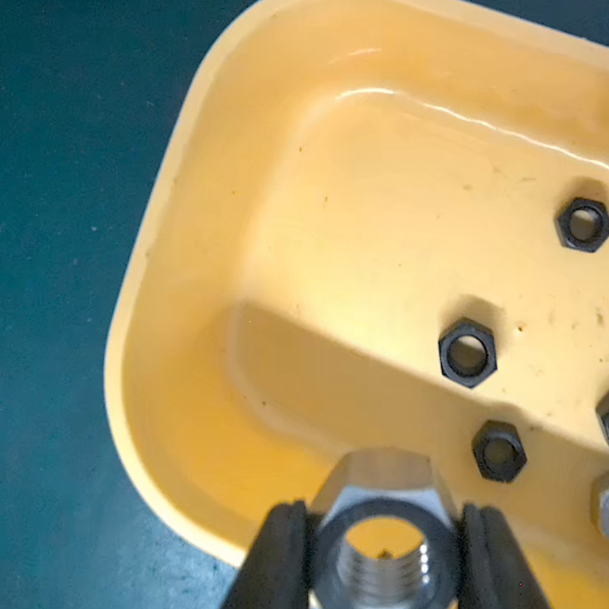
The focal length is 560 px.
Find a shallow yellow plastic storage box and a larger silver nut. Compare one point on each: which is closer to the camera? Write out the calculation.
Shallow yellow plastic storage box: at (396, 126), depth ≈ 22.9 cm
Larger silver nut: at (385, 597), depth ≈ 8.8 cm
Compare the depths: 8.8 < 22.9
Closer: larger silver nut
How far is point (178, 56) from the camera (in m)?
0.25
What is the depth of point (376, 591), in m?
0.09
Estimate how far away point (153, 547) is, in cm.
23.7
